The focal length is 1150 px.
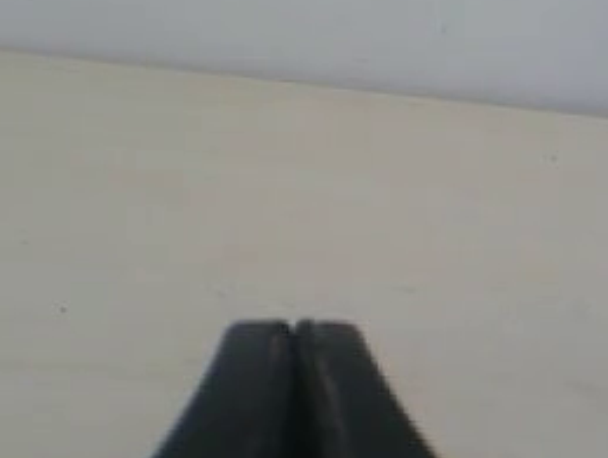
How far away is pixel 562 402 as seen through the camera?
0.488m

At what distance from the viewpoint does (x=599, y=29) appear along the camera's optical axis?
72.4 centimetres

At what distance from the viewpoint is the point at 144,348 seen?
1.531ft

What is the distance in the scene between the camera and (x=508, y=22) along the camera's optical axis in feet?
2.334

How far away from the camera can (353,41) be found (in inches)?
27.75

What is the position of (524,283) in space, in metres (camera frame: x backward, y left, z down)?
(-0.559, -0.105, 0.025)

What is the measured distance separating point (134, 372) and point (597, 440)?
184 millimetres

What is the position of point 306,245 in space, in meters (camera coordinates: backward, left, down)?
(-0.551, -0.001, 0.008)

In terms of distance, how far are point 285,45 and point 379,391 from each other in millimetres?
614

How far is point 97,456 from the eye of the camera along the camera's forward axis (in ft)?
1.358

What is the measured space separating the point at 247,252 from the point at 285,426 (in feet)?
1.447

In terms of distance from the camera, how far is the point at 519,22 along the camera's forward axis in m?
0.712

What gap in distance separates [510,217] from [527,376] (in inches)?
5.27

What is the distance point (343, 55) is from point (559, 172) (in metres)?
0.149

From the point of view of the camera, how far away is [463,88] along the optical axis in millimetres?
735

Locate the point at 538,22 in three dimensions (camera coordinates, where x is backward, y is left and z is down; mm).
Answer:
(-714, -147, -129)

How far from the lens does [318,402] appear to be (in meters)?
0.099

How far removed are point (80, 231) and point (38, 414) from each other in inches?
4.79
